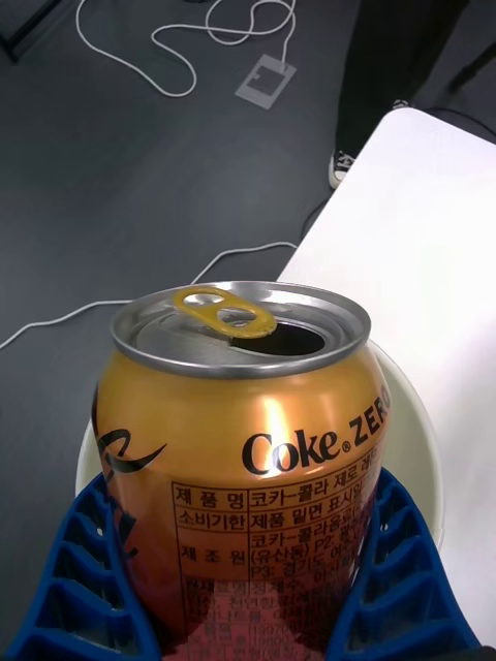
As far as I can tell, the surface at <255, 123> is 1.49 m from the camera.
The segment joining the surface at <431, 374> and the surface at <267, 191> has a length of 1.06 m.
From the lens, the surface at <267, 191> is about 1.39 m away.
The surface at <283, 219> is at a depth of 1.36 m.
